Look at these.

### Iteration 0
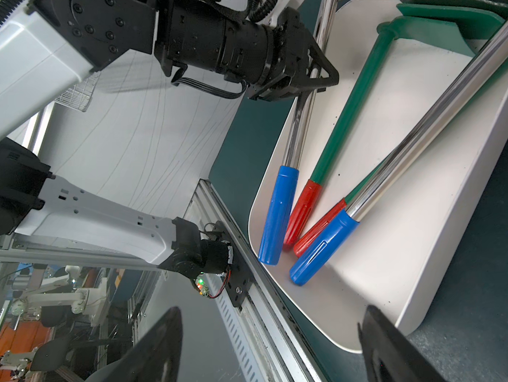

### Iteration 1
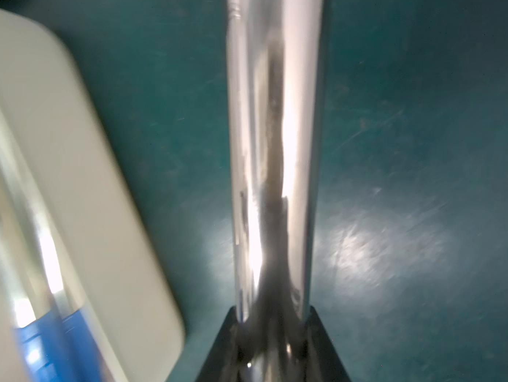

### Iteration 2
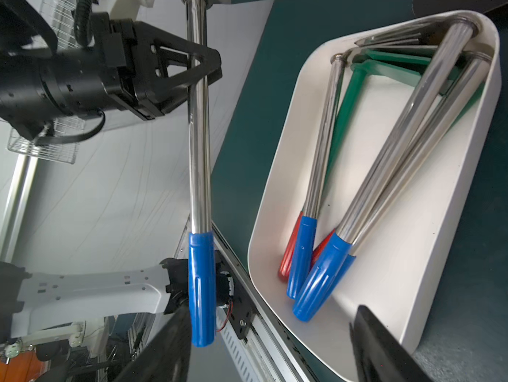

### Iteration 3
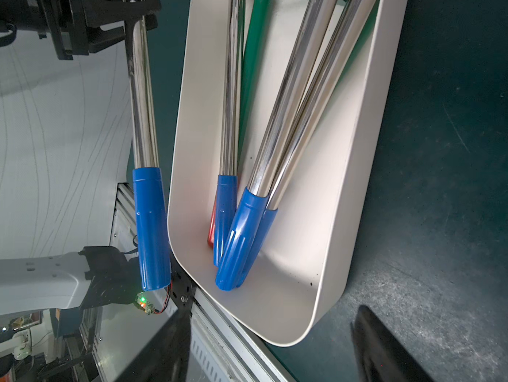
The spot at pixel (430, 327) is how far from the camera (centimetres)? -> It's roughly 21.0 cm from the lens.
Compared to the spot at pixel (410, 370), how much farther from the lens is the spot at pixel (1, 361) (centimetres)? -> Just about 102.2 cm.
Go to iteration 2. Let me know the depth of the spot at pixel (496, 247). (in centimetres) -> 23.1 cm from the camera.
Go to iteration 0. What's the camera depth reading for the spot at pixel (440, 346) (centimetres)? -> The depth is 23.1 cm.
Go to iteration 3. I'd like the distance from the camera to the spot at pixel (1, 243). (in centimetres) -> Around 56.6 cm.
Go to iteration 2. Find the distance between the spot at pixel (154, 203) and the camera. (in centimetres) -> Somewhere near 70.2 cm.
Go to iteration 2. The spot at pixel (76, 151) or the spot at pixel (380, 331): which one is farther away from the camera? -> The spot at pixel (76, 151) is more distant.
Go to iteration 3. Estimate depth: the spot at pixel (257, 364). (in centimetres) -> It's 34.8 cm away.
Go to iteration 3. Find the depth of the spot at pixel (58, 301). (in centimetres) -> 35.9 cm from the camera.
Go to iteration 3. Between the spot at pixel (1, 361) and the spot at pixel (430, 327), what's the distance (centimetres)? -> Straight line: 156.3 cm.
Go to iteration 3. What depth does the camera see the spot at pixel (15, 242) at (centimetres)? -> I'd say 58.3 cm.
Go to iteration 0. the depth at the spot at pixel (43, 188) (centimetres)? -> Around 30.8 cm.
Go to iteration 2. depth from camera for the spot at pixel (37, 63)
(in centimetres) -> 21.6 cm, roughly.
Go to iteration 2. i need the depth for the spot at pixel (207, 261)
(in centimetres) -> Looks like 25.2 cm.
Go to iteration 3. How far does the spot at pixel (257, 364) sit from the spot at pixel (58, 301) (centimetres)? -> Roughly 28.6 cm in a straight line.
